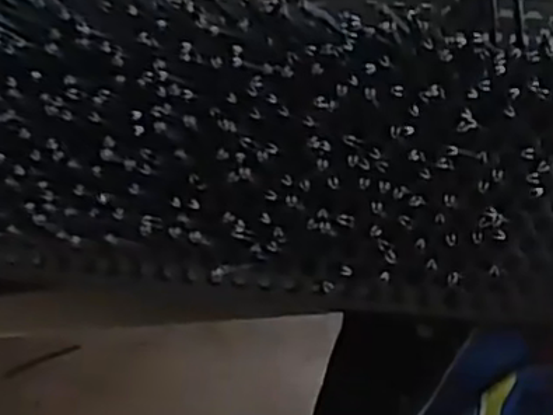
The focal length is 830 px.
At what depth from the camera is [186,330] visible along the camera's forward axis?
101.6cm

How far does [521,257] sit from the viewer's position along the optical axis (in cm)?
34.1

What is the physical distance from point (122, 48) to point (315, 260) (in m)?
0.118

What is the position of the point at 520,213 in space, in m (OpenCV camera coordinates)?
(0.104, 0.003, 0.342)

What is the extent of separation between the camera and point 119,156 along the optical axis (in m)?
0.364

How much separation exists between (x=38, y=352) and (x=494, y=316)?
2.713 ft

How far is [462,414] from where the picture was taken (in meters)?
0.438

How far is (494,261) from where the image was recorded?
0.343m

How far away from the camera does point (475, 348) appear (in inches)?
18.31

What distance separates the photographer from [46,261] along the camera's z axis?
401 mm

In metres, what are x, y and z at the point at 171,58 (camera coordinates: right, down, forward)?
(-0.039, -0.061, 0.361)

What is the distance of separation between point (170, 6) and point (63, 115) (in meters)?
0.063

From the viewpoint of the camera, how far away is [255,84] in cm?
34.5

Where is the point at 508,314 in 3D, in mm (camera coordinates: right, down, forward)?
(100, 46, 345)

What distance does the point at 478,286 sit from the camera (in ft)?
1.152
